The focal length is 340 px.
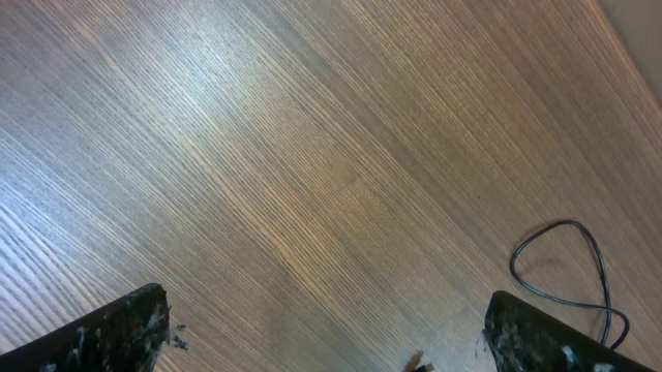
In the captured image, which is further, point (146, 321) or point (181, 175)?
point (181, 175)

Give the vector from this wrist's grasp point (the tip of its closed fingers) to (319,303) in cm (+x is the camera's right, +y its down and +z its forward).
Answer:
(-1.0, 6.9, 20.2)

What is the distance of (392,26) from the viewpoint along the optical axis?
0.950ft

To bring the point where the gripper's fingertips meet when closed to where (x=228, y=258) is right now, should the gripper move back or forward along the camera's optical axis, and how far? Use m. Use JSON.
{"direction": "forward", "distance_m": 0.186}

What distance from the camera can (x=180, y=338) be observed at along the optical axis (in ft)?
0.918

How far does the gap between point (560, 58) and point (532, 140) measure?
83 millimetres

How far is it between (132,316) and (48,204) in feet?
0.809

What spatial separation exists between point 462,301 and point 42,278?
0.358 metres

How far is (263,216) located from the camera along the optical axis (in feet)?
0.930

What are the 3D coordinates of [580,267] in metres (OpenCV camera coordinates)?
(0.254, 0.082, 0.339)

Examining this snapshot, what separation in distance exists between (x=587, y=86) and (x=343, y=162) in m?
0.254

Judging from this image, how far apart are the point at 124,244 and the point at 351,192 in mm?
190

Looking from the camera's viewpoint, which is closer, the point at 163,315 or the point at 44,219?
the point at 163,315

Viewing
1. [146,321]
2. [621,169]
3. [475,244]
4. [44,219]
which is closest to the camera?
[146,321]

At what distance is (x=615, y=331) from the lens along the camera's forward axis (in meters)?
0.351

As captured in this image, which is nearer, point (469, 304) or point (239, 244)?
point (239, 244)

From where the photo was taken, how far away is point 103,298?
26.8 cm

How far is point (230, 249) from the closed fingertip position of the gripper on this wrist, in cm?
20.5

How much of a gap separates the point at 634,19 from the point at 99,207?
1.621 ft

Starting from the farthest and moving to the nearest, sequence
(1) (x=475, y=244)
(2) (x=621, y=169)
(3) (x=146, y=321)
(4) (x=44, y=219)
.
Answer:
(2) (x=621, y=169) > (1) (x=475, y=244) > (4) (x=44, y=219) > (3) (x=146, y=321)

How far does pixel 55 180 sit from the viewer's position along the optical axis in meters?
0.255

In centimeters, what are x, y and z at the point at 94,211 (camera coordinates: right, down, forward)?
(-18.7, 1.9, 26.2)

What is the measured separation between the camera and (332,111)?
0.287 metres

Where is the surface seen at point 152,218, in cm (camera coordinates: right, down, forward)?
(-14.5, 2.5, 26.9)

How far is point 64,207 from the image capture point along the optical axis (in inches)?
10.15

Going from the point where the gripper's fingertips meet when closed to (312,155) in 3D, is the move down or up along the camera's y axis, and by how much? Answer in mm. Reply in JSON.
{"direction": "up", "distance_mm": 61}

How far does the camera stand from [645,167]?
0.343 meters
